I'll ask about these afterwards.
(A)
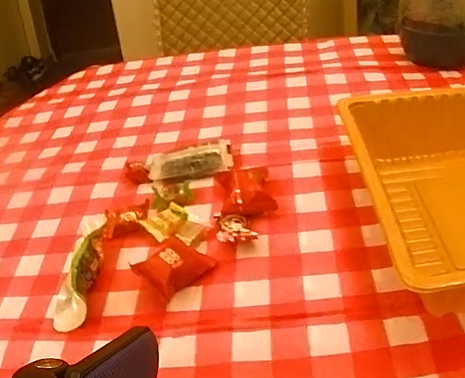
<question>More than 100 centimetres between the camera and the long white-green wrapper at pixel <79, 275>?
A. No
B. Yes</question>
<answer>A. No</answer>
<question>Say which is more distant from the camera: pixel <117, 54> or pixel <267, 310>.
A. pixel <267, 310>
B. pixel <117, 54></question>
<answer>B. pixel <117, 54></answer>
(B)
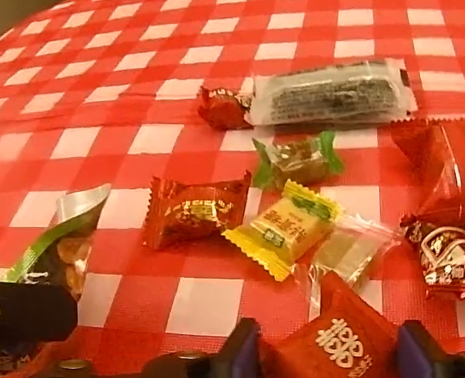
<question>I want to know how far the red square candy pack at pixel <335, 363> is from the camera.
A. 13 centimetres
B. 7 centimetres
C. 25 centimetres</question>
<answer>A. 13 centimetres</answer>
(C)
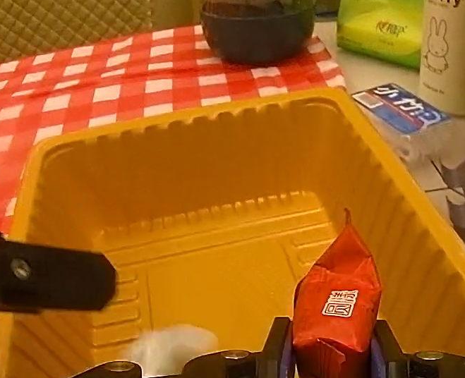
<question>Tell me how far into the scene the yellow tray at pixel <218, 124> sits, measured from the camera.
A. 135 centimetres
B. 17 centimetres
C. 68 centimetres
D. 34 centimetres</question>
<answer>D. 34 centimetres</answer>
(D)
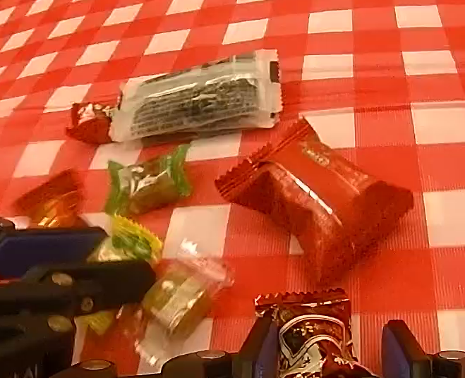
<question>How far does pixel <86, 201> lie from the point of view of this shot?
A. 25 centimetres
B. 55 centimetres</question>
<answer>A. 25 centimetres</answer>
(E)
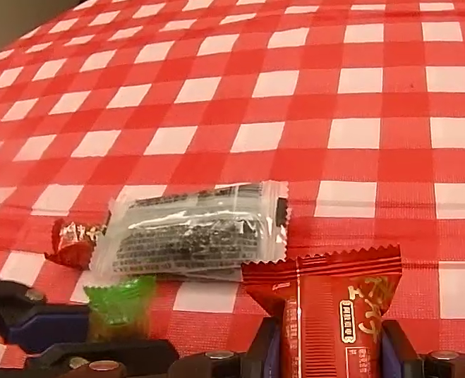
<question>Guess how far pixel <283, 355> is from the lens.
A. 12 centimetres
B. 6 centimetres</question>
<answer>A. 12 centimetres</answer>
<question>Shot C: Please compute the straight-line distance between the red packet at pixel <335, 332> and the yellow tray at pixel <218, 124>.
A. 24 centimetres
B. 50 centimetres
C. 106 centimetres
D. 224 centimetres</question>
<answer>A. 24 centimetres</answer>
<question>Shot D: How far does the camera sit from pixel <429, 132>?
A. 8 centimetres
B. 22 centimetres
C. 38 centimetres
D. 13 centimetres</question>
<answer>B. 22 centimetres</answer>
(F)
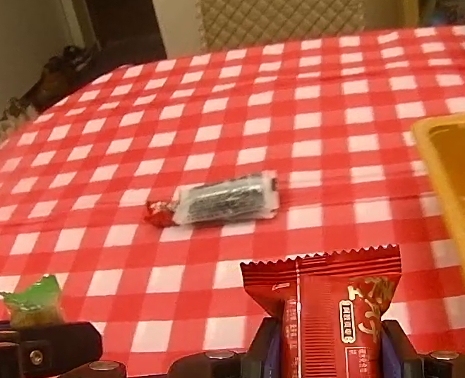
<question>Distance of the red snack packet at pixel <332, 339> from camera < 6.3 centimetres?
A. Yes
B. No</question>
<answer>B. No</answer>
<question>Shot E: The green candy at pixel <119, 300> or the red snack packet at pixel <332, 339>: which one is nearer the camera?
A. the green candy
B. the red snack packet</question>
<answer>B. the red snack packet</answer>
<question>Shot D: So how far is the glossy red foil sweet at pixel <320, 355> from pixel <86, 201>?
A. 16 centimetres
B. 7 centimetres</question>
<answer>A. 16 centimetres</answer>
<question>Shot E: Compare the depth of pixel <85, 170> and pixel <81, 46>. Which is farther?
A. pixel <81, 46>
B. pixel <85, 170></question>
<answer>A. pixel <81, 46></answer>
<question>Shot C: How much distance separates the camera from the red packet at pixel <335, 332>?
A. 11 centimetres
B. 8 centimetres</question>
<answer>A. 11 centimetres</answer>
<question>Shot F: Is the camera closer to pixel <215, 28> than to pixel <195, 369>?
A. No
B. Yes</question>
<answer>A. No</answer>
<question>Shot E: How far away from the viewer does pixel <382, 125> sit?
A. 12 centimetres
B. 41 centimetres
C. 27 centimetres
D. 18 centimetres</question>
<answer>C. 27 centimetres</answer>
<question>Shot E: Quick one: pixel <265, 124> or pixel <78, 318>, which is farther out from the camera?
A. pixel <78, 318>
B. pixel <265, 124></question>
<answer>B. pixel <265, 124></answer>
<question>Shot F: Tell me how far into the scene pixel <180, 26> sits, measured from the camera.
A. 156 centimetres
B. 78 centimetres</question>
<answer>A. 156 centimetres</answer>
